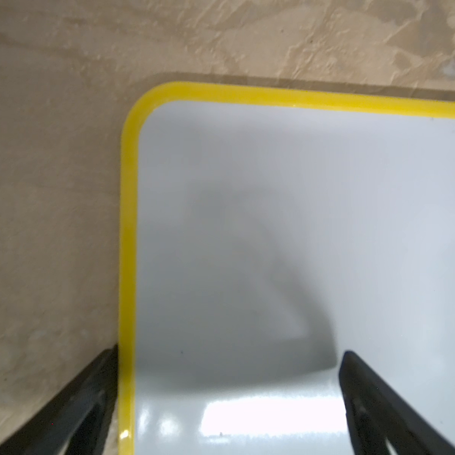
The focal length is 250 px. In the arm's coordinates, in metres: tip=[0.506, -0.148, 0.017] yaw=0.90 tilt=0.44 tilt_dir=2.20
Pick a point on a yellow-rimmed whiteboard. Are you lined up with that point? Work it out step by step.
Yellow-rimmed whiteboard: pixel (393, 236)
Going straight down, the gripper lands at: (232, 364)
Gap right in the picture: about 0.057 m
Gap up in the picture: about 0.045 m
Picture right, in the arm's axes = (cos(yaw), sin(yaw)) = (cos(0.90), sin(0.90)) = (0.622, 0.783)
Picture up, in the arm's axes = (-sin(yaw), cos(yaw)) = (-0.783, 0.622)
Move = gap right * picture right + gap up * picture up = 0.057 * (0.622, 0.783) + 0.045 * (-0.783, 0.622) = (0.000, 0.073) m
Target = tip + move = (0.506, -0.148) + (0.000, 0.073) = (0.506, -0.075) m
Distance to move = sqrt(0.000^2 + 0.073^2) = 0.073 m
Lined up (within 0.02 m)? 0.073 >= 0.02, so no
